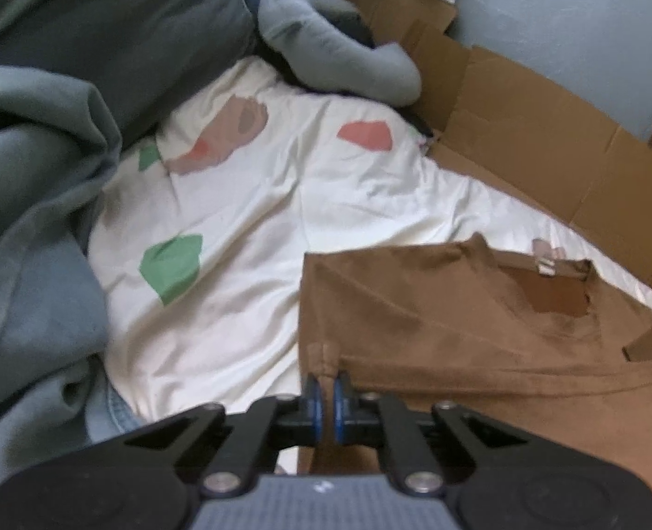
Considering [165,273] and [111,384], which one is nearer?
[111,384]

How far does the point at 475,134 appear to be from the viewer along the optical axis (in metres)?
0.565

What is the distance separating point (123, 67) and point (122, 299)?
0.281 m

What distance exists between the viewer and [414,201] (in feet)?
1.216

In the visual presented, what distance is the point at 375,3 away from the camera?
500 mm

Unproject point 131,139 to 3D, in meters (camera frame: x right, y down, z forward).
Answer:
(-0.239, -0.160, 0.356)

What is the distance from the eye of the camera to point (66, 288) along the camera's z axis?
161 mm

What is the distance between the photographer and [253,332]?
22.7cm

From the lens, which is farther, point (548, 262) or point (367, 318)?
point (548, 262)

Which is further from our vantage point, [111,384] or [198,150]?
[198,150]

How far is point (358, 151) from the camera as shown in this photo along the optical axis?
0.376m

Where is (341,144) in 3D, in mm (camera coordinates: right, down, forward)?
(17, -137, 374)

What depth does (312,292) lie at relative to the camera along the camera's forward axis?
228mm

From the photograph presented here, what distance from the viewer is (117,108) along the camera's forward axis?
307mm

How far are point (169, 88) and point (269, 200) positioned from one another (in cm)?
21.7

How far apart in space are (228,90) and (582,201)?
0.594 m

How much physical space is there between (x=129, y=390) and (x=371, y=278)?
18.7cm

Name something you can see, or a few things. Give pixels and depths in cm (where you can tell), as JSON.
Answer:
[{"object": "white bedsheet", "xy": [233, 214], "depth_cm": 28.1}, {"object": "brown shirt", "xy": [443, 307], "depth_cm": 26.1}, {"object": "grey blanket", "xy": [15, 214]}]
